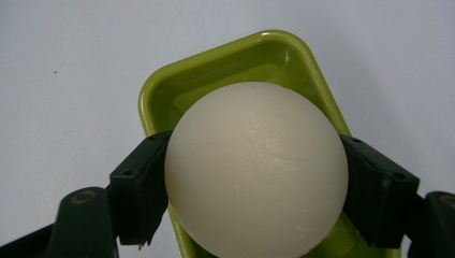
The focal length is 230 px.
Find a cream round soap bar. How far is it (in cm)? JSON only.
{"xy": [257, 166], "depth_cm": 7.0}
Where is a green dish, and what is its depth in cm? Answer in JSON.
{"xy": [269, 56], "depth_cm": 12.8}
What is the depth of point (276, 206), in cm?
6.8
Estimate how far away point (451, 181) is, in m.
0.134
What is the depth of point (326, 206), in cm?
7.3
